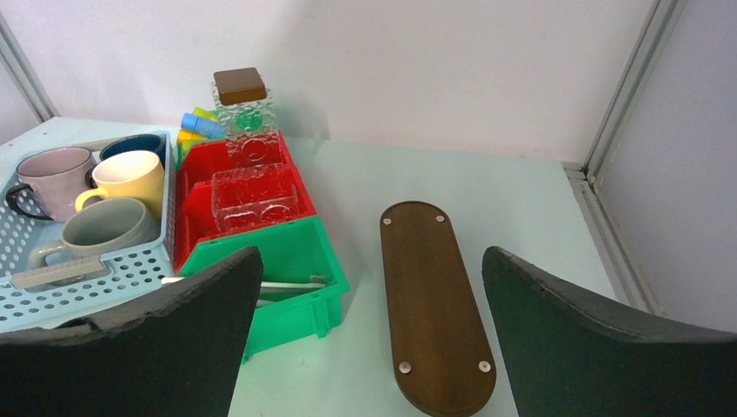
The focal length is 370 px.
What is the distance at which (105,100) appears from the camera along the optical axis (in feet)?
2.674

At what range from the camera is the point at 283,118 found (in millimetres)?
775

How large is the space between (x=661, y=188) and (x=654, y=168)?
0.122ft

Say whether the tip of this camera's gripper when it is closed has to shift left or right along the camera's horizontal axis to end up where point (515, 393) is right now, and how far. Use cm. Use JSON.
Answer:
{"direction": "right", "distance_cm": 4.5}

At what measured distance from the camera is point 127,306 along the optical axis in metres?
0.088

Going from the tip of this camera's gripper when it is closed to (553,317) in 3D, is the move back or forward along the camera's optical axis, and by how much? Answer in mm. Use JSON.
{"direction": "back", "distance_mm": 59}

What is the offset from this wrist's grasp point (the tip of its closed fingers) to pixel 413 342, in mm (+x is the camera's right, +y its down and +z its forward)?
(45, 122, 243)

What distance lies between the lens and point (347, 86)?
0.708 metres

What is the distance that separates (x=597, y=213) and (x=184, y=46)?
0.809 metres

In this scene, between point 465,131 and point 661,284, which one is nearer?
point 661,284

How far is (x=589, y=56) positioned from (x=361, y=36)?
1.243 ft

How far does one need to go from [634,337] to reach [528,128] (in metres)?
0.710

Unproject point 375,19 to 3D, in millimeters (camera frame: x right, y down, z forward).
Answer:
(6, -320, 623)

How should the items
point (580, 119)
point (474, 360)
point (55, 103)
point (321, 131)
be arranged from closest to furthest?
point (474, 360) < point (580, 119) < point (321, 131) < point (55, 103)

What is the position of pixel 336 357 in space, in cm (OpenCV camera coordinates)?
(-3.7, 15.9, 40.3)

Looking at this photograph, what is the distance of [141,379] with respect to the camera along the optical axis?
0.240 ft

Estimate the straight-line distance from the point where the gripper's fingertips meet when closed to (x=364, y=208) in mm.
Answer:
447

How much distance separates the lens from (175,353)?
0.280 feet

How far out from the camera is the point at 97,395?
0.206 ft

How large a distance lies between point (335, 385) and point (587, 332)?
0.350m

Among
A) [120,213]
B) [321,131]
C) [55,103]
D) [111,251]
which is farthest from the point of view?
[55,103]

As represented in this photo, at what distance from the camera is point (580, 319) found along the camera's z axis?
7.8cm

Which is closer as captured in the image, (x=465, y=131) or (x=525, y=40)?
(x=525, y=40)

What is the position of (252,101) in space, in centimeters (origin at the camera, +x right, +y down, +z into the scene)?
(-16.0, -14.7, 50.2)

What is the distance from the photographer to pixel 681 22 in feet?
1.684

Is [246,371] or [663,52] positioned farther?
[663,52]

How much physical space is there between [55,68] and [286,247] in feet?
2.437
